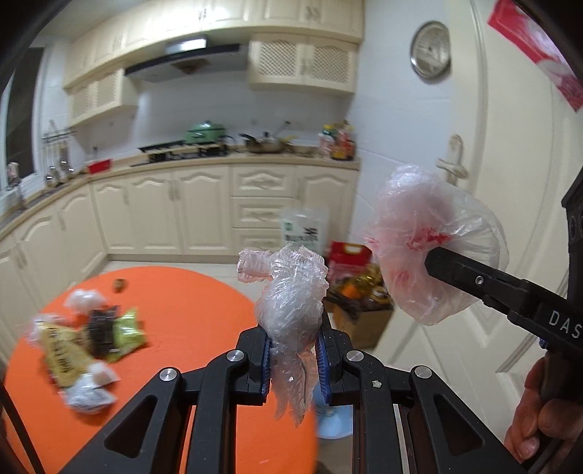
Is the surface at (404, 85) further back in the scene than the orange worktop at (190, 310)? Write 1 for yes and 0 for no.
1
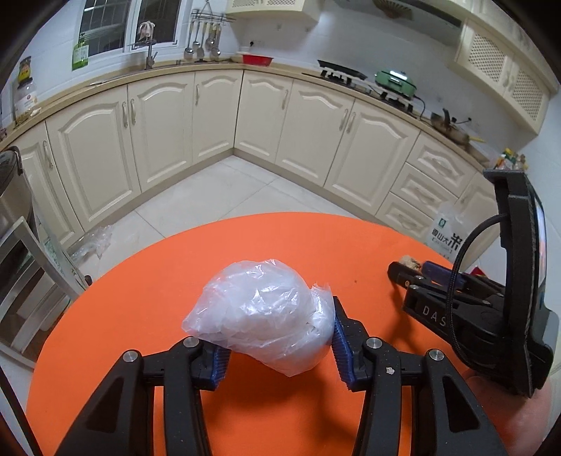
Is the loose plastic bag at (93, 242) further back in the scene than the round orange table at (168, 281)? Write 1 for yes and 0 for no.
1
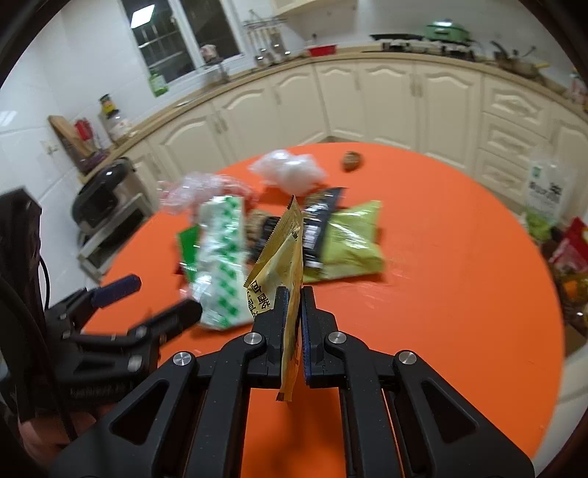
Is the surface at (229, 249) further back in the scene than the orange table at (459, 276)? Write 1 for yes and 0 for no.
1
